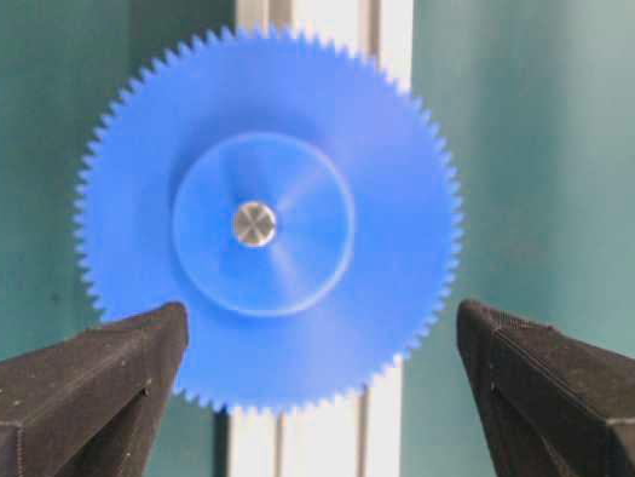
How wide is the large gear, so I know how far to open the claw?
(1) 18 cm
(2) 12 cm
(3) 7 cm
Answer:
(2) 12 cm
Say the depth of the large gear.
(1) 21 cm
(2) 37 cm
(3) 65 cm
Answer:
(1) 21 cm
